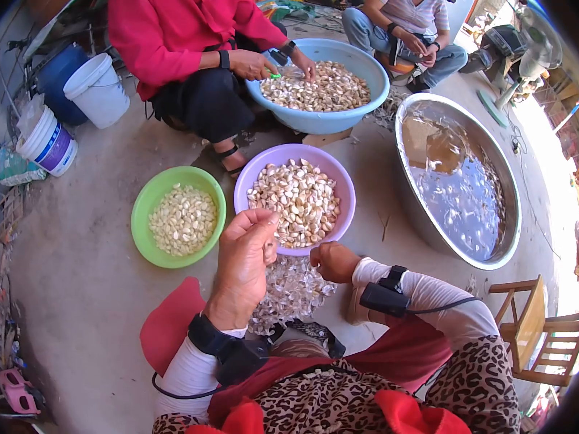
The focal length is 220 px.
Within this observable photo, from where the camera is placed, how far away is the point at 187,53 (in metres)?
0.35

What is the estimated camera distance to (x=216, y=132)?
0.52m

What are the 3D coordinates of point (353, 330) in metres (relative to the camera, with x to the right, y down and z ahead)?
(0.219, 0.376, 0.650)

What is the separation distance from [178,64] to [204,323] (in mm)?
496

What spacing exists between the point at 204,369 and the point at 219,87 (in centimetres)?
50.7

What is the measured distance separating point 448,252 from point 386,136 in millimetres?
563

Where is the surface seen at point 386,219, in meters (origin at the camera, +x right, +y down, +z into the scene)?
(0.353, 0.009, 0.754)

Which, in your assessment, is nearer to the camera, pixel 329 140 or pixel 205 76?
pixel 205 76

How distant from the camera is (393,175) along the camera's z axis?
0.80 metres

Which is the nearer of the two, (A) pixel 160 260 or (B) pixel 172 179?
(A) pixel 160 260

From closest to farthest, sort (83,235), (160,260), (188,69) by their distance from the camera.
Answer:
(188,69), (160,260), (83,235)

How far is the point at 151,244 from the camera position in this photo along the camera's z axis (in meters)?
0.61

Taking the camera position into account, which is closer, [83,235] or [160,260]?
[160,260]

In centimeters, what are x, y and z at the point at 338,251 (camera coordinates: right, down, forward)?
(8.7, 6.1, 38.1)

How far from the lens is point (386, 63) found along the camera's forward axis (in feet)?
2.92

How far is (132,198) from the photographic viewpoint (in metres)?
0.71

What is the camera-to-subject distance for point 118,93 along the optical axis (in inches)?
30.04

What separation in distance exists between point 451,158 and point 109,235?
140.0cm

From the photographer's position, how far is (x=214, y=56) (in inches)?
15.53

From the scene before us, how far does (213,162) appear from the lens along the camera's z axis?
79.9 centimetres

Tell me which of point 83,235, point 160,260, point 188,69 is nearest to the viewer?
point 188,69

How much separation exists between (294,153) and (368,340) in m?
0.69

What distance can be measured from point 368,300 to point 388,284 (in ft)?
0.13
